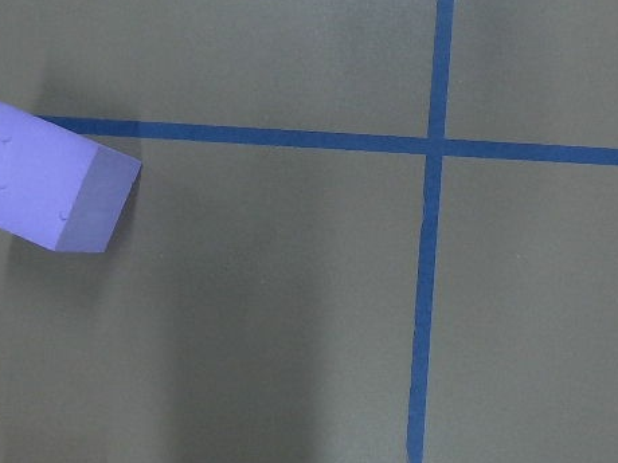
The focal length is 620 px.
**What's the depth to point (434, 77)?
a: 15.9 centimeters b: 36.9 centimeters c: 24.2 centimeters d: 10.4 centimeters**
b: 36.9 centimeters

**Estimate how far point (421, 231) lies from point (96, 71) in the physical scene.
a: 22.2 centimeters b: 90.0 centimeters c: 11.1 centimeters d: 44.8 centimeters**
a: 22.2 centimeters

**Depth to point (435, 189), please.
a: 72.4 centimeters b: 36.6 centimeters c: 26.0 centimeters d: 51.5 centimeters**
b: 36.6 centimeters

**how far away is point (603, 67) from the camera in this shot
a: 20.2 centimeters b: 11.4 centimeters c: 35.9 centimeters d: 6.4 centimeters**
c: 35.9 centimeters

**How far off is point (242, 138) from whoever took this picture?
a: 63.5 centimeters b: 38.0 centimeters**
b: 38.0 centimeters

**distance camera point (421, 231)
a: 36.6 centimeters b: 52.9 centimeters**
a: 36.6 centimeters

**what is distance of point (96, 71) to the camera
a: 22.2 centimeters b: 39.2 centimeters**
b: 39.2 centimeters

